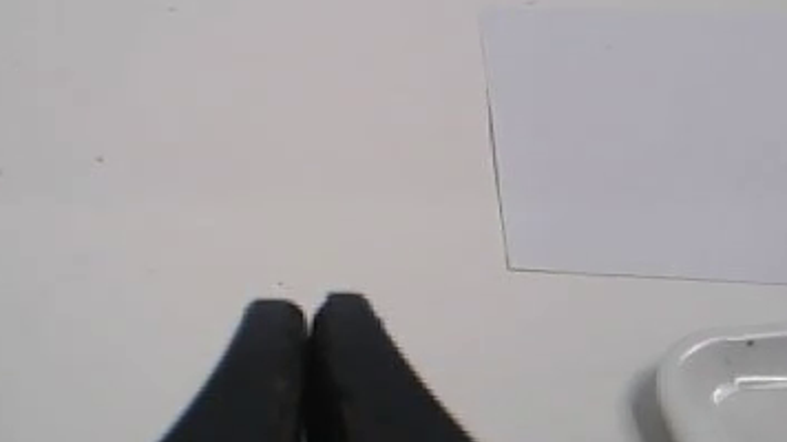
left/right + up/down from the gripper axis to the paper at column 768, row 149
20.6cm right and 10.8cm down
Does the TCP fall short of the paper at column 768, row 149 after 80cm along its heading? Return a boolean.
false
